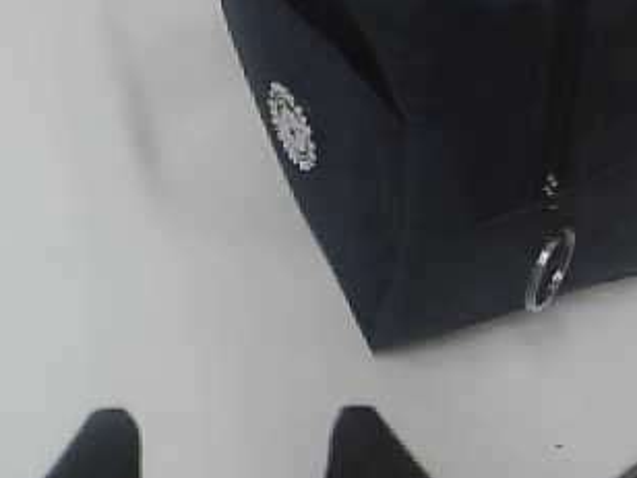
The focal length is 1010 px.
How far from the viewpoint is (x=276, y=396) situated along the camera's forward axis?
38.8 cm

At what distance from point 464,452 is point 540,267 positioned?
2.78 inches

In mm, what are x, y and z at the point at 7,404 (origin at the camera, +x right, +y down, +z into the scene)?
(-123, 66, 396)

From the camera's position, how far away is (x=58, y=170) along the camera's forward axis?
18.24 inches

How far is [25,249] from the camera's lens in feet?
1.442

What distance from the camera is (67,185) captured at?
458mm

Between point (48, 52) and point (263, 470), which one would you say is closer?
point (263, 470)

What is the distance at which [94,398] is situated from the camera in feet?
1.294

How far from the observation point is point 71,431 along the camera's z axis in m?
0.387

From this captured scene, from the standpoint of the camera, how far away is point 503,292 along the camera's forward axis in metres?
0.366

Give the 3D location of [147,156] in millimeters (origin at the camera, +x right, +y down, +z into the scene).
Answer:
(-79, -38, 463)

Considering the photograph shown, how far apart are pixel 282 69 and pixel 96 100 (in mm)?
152

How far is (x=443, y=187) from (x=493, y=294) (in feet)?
0.227

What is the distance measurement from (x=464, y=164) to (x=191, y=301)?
0.499ft

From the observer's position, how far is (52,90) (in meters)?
0.494

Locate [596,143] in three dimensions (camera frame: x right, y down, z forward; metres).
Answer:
(0.084, -0.029, 0.320)

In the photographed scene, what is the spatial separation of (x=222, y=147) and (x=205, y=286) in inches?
2.92

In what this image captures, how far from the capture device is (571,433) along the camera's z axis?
1.212ft

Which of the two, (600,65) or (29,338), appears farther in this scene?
(29,338)

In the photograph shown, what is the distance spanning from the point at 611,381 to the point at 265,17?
179 mm
